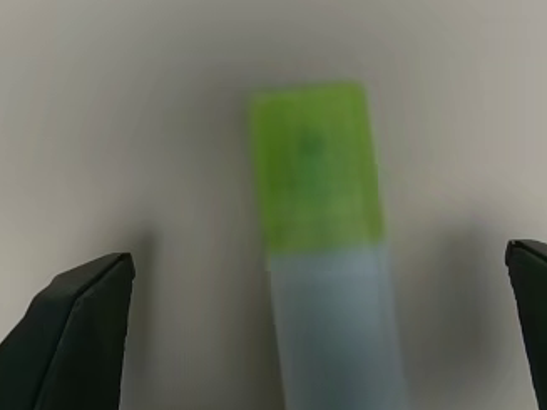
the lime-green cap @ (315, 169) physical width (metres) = 0.026
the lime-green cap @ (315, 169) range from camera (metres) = 0.140
